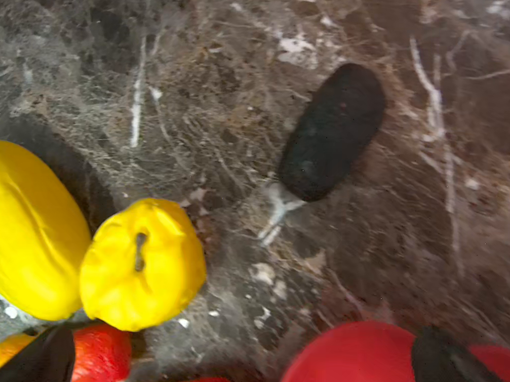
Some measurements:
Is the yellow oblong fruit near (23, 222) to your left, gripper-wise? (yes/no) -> Yes
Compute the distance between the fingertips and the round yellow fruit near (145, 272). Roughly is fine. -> 10 cm
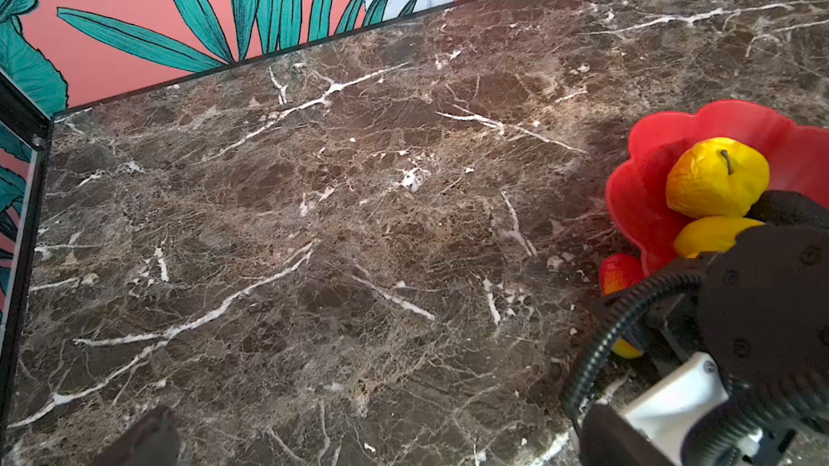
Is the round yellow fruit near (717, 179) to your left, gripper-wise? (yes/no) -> No
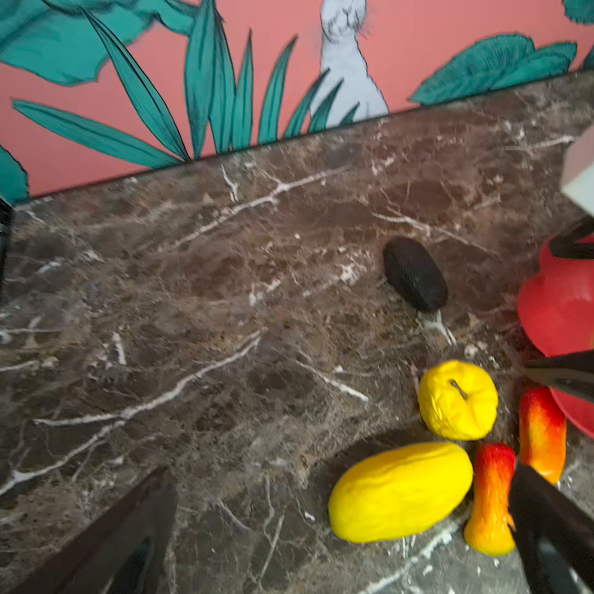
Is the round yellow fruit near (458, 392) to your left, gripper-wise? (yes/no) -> No
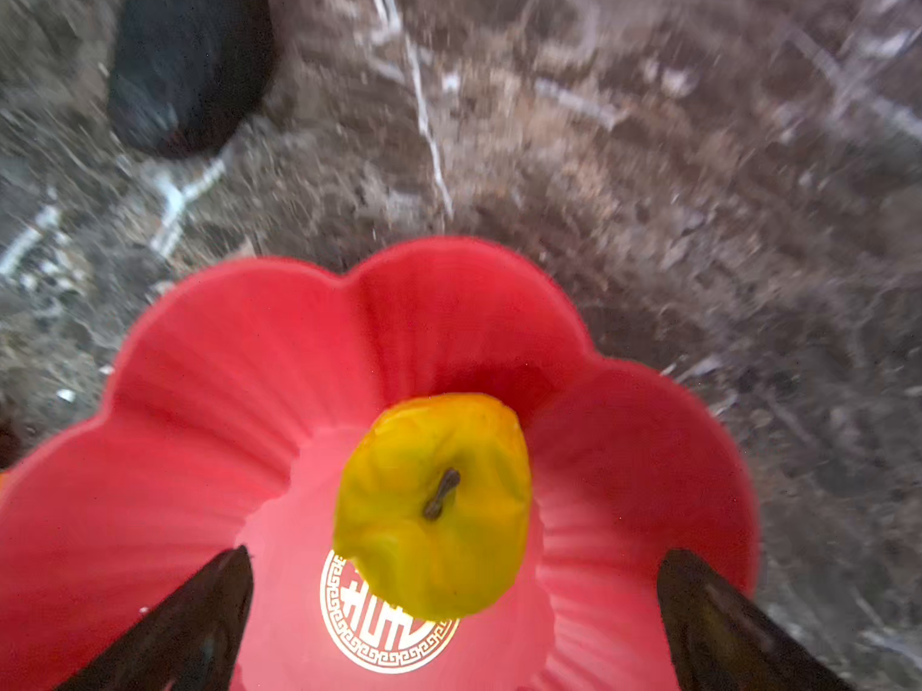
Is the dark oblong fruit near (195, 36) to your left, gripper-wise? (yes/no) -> Yes
